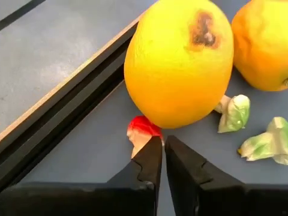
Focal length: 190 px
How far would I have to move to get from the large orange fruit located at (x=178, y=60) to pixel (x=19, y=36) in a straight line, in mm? 1465
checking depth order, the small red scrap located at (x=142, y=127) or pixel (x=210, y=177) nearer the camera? pixel (x=210, y=177)
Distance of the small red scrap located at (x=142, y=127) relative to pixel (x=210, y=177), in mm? 72
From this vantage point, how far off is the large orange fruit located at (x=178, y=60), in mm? 95
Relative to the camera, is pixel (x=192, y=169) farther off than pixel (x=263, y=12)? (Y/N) N
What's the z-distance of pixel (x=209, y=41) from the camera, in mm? 98
